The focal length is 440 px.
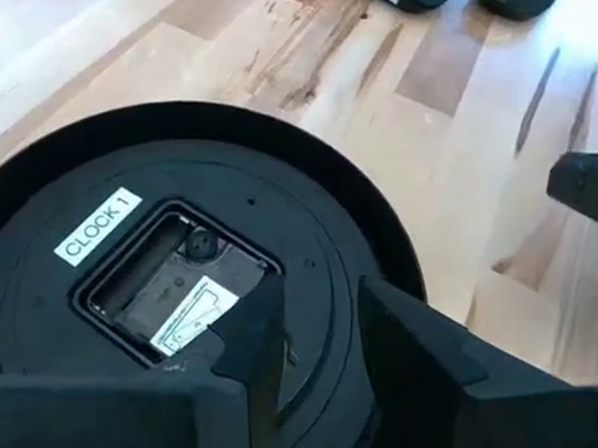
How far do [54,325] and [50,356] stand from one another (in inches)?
0.46

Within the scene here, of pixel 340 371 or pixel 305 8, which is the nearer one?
pixel 340 371

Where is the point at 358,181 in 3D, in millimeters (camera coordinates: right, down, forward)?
(30, -22, 227)

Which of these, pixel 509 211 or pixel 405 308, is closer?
pixel 405 308

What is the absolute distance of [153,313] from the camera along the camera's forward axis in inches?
6.72

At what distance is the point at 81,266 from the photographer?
0.575 ft

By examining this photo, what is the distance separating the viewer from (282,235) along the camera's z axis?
20.3 cm

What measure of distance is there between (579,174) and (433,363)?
169 millimetres

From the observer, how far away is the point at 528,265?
260 millimetres

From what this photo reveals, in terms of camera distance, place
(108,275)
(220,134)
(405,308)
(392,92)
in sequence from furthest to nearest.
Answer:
1. (392,92)
2. (220,134)
3. (108,275)
4. (405,308)

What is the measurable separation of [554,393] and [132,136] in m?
0.22

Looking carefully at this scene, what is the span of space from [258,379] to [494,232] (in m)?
0.24

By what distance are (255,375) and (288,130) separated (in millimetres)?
190

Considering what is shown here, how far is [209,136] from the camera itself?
0.23m

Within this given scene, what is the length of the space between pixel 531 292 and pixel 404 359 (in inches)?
8.19

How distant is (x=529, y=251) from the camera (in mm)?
265

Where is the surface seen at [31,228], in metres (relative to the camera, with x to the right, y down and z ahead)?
(-0.117, 0.002, 0.182)

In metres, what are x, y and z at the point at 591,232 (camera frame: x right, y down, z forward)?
(0.181, 0.005, 0.281)

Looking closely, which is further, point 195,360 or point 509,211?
point 509,211

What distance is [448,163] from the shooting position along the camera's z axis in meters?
0.29

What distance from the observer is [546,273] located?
25.9 cm

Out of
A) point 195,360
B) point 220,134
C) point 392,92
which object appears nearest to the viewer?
point 195,360

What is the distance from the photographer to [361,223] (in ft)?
0.73
